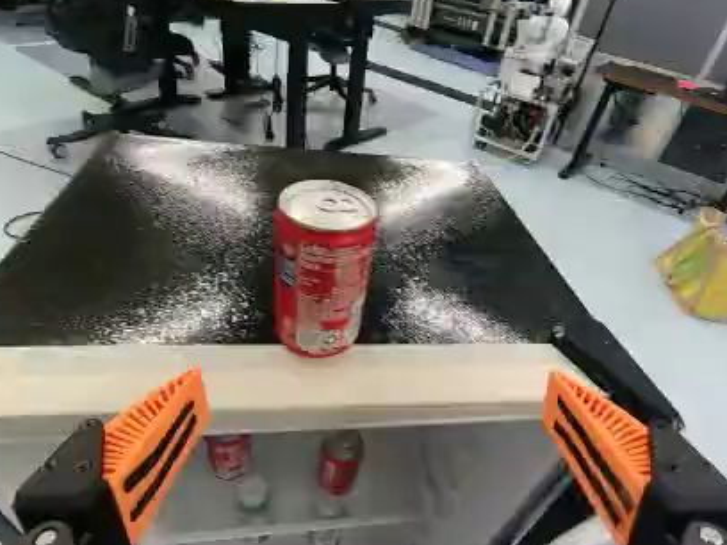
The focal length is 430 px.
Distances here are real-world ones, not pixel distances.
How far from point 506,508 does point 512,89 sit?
2.785 meters

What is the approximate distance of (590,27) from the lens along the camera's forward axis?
107.74 inches

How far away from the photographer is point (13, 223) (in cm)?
161.2

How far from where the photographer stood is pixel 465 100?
404.1 cm

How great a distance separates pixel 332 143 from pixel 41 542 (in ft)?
8.959

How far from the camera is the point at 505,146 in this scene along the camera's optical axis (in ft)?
9.411

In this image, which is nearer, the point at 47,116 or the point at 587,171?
the point at 47,116

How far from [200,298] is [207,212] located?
0.123 metres

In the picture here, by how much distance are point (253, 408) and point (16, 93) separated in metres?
3.283

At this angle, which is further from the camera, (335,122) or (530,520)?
(335,122)

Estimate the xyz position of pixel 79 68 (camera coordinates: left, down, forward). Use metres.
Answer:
(2.005, -1.436, 3.107)

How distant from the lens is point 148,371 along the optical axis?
26.8 centimetres

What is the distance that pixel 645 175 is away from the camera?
10.064 ft

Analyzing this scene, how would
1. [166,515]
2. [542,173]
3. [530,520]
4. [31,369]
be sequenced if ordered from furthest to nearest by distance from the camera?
[542,173]
[166,515]
[530,520]
[31,369]

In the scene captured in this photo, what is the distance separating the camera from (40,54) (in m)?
3.252

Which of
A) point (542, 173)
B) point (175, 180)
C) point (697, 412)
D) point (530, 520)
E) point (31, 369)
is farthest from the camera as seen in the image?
point (542, 173)

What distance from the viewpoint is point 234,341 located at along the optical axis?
29.6 cm

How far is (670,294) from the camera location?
191.0 cm

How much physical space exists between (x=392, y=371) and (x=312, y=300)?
0.080 meters

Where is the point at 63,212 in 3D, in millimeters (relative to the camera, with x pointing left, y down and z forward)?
(265, -52, 385)

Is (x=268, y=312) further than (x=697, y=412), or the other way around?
(x=697, y=412)

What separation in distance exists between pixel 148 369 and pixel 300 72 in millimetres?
1994

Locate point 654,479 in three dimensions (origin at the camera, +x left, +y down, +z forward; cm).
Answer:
(-8.1, 5.8, 11.3)
